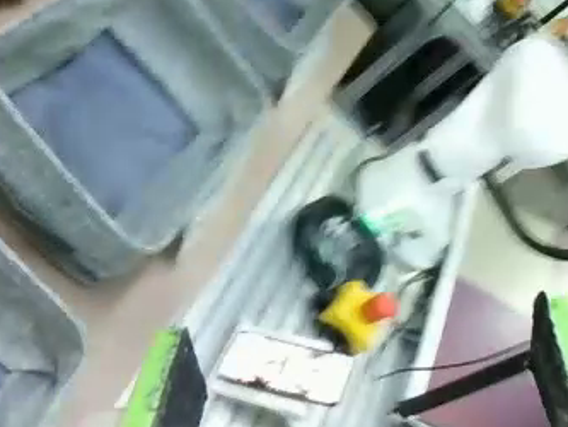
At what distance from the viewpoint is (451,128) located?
0.922 m

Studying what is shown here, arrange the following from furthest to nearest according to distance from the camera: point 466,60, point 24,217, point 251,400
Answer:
point 466,60
point 251,400
point 24,217

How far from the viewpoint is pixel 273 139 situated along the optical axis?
78.1 cm

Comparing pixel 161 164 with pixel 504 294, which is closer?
pixel 161 164

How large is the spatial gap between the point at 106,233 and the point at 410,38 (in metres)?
1.699

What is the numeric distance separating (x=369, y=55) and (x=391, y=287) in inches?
57.52

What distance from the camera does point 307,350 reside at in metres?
0.740

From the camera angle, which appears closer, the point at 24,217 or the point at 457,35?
the point at 24,217

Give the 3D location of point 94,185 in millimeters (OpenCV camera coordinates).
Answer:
(-182, -25, 575)

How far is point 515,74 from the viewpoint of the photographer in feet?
2.695

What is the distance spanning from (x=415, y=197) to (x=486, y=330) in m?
0.258

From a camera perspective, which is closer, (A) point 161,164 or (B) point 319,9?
(A) point 161,164

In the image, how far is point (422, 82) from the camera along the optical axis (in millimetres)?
2449

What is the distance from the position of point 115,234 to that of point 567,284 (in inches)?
38.52

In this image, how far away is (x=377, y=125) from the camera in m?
2.306

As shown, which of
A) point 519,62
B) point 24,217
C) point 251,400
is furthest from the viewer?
point 519,62

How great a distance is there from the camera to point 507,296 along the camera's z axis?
1.055 m

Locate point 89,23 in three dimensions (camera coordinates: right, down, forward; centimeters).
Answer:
(-19.4, -18.4, 57.0)

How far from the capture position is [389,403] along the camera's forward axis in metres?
0.887

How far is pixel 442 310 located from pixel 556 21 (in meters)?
1.740

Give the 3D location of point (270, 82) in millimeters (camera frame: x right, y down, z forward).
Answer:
(-19, -169, 792)

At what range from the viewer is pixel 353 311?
85.4cm

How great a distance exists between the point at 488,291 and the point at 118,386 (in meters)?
0.738
